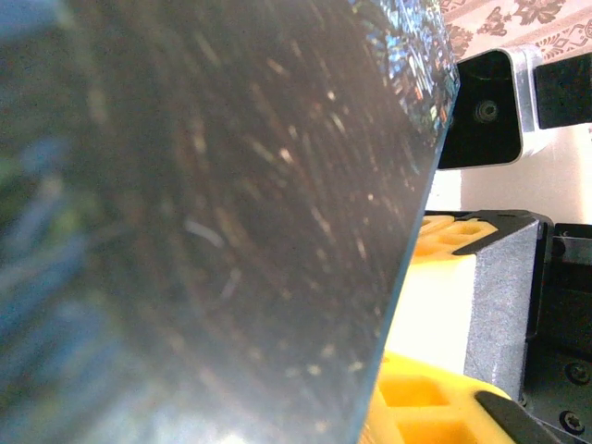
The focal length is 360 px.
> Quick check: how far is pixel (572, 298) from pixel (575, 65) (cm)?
About 7.9 cm
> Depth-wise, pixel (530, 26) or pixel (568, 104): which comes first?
Pixel (568, 104)
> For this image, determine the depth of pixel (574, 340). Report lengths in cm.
About 11.3 cm
